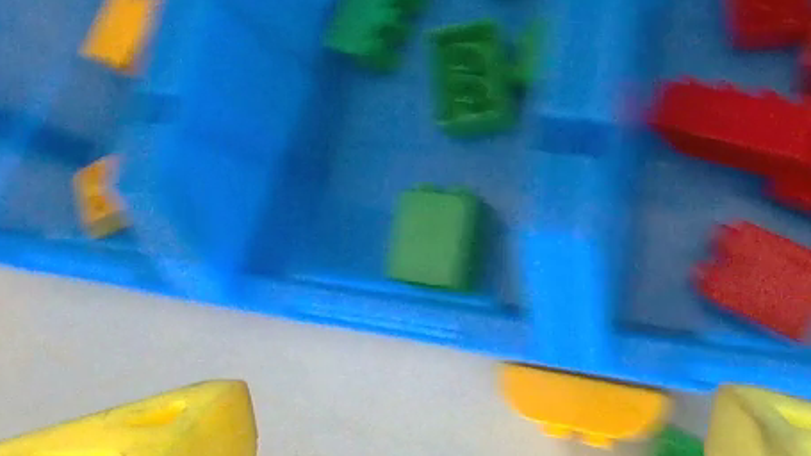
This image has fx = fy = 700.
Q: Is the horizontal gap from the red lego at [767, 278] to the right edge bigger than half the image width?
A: No.
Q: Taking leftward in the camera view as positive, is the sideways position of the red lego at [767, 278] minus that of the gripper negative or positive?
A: Negative.
